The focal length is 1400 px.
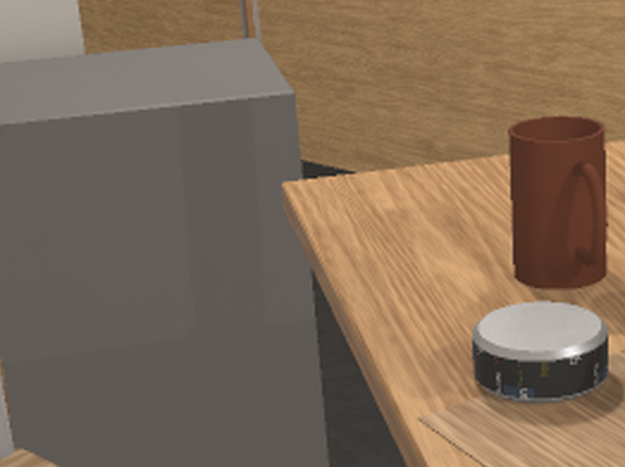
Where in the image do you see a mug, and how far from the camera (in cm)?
(559, 201), 98.5 cm

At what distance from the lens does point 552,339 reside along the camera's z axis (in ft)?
2.756

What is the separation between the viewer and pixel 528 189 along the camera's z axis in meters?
0.993

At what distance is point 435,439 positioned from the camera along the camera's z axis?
810mm

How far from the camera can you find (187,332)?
2118mm

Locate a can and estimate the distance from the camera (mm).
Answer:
(540,351), 826 mm
